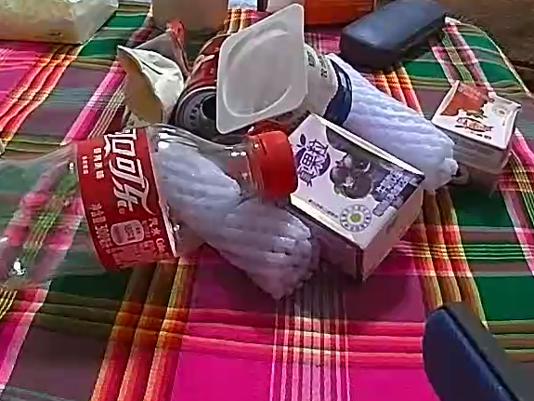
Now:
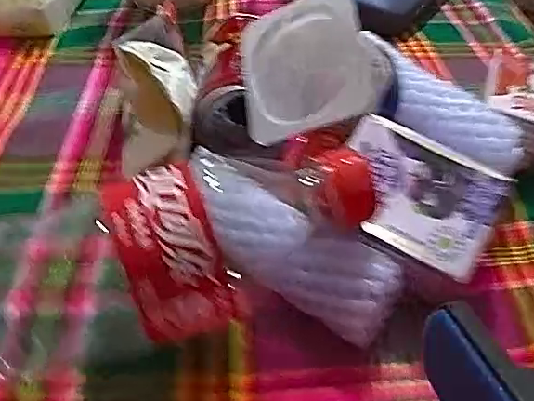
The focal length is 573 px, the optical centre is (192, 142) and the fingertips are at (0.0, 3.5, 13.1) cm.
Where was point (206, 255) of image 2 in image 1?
[144, 189]
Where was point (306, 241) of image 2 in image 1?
[236, 202]
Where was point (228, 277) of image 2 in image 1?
[166, 219]
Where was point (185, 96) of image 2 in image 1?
[171, 94]
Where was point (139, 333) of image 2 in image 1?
[94, 259]
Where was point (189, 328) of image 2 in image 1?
[129, 252]
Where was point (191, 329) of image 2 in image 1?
[131, 253]
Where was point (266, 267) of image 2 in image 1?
[200, 219]
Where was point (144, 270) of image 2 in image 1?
[97, 198]
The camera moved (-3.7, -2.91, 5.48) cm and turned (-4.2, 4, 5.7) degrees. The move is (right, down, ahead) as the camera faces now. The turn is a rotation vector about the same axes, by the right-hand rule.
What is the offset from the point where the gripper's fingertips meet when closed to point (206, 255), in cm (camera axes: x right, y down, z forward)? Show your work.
In image 1: (144, 189)
Lens distortion: small
Corrected for the turn = (144, 189) rotated by (4.2, -4, -5.7) degrees = (107, 154)
Disparity in y = 154 - 255 = -101 px
Pixels from centre = 154 - 142 = 12 px
Depth = (focal length × move down - pixels from centre × move ahead) / disparity = (573 × (-2.91) - 12 × 5.48) / (-101) = (-1667.43 - 65.76) / (-101) = -1733.19 / (-101) = 17.2 cm
Right of the camera = (x - centre x) × depth / focal length = (206 - 192) × 17.2 / 573 = 0.4 cm
Down from the camera = (y - centre y) × depth / focal length = (255 - 142) × 17.2 / 573 = 3.4 cm
From the fingertips = (right, down, depth) - fingertips = (0.4, 3.4, 17.2) - (0.0, 3.5, 13.1) = (0.4, -0.1, 4.1) cm
If I closed now, would that point be between the fingertips? no
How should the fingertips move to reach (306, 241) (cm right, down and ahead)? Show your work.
In image 1: (236, 202)
Lens distortion: small
Corrected for the turn = (236, 202) rotated by (4.2, -4, -5.7) degrees = (199, 157)
Disparity in x = 199 - 306 = -107 px
Pixels from centre = 199 - 192 = 7 px
Depth = (focal length × move right - pixels from centre × move ahead) / disparity = (573 × (-3.7) - 7 × 5.48) / (-107) = (-2120.1 - 38.36) / (-107) = -2158.46 / (-107) = 20.2 cm
Right of the camera = (x - centre x) × depth / focal length = (306 - 192) × 20.2 / 573 = 4.0 cm
Down from the camera = (y - centre y) × depth / focal length = (241 - 142) × 20.2 / 573 = 3.5 cm
From the fingertips = (right, down, depth) - fingertips = (4.0, 3.5, 20.2) - (0.0, 3.5, 13.1) = (4.0, 0.0, 7.1) cm
If I closed now, would that point be between the fingertips? no
